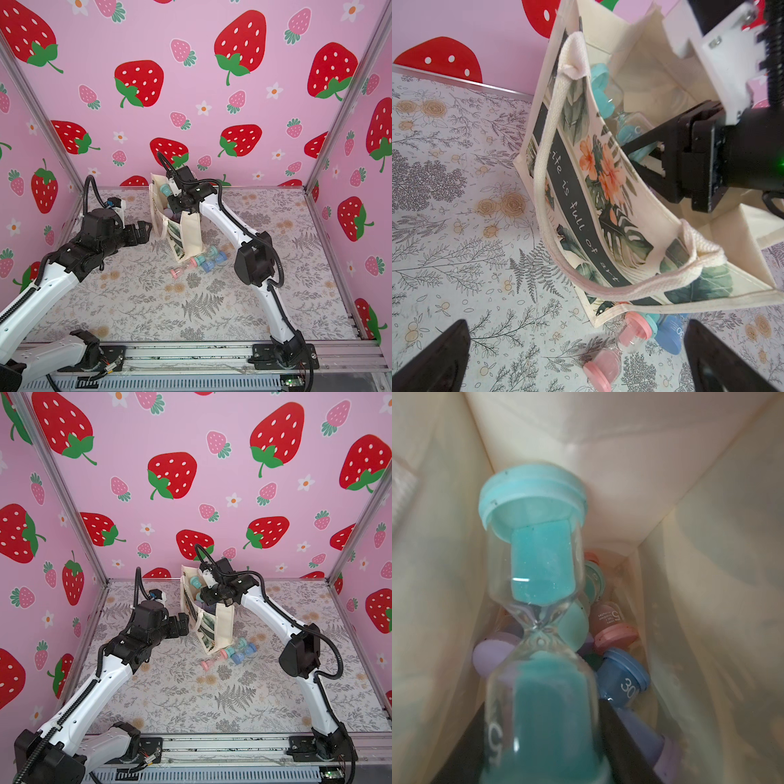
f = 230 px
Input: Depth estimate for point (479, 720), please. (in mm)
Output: About 74 millimeters.
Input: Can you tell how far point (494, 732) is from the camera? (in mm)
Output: About 59 millimeters.
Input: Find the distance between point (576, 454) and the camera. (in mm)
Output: About 75 millimeters.
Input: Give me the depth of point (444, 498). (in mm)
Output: About 70 millimeters.
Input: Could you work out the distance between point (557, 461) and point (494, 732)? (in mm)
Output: About 80 millimeters.
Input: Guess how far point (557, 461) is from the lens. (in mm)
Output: About 77 millimeters.
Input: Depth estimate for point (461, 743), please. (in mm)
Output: About 65 millimeters.
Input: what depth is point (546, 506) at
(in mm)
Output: About 72 millimeters.
